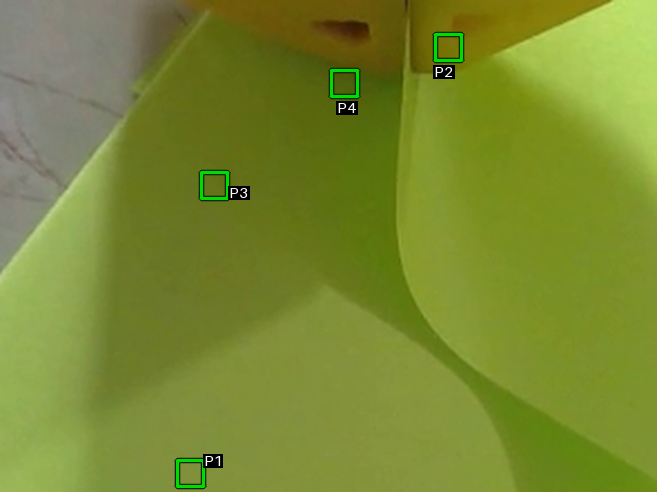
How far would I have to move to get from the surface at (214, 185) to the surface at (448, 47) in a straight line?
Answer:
Approximately 2.6 cm.
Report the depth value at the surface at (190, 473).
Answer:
About 7.1 cm.
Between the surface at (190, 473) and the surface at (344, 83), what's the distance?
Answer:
Close to 4.1 cm.
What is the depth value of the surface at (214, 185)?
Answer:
Roughly 8.1 cm.
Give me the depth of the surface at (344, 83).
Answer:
About 8.9 cm.
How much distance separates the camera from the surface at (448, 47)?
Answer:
Depth: 8.5 cm.
